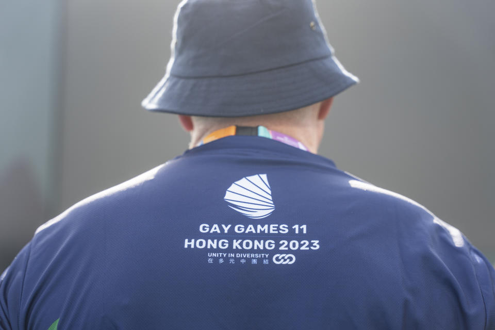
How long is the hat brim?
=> Approximately 0.292 m.
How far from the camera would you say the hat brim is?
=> I'd estimate 1.035 m.
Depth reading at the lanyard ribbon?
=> I'd estimate 1.028 m.
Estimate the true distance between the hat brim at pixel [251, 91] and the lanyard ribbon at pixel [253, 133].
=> Roughly 0.056 m.
